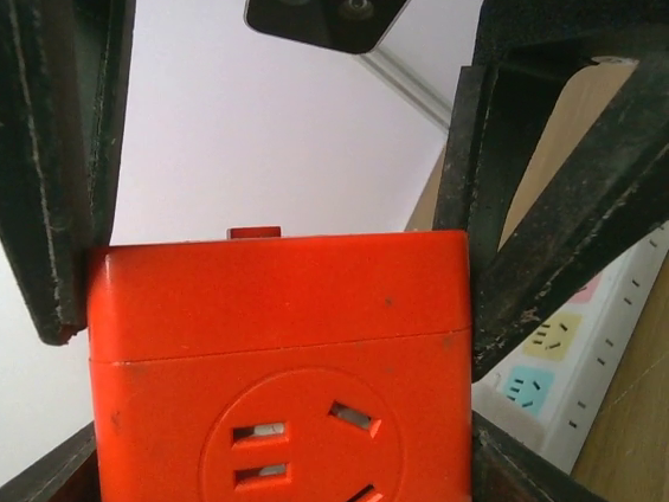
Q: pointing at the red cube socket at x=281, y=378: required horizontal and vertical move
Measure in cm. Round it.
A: 0 centimeters left / 3 centimeters up
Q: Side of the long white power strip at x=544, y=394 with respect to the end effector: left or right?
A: right
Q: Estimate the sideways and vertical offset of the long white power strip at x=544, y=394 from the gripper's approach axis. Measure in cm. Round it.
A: 15 centimeters right / 11 centimeters down
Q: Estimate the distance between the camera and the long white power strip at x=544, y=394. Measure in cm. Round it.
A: roughly 28 centimeters
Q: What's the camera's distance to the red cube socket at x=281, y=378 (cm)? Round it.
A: roughly 6 centimeters
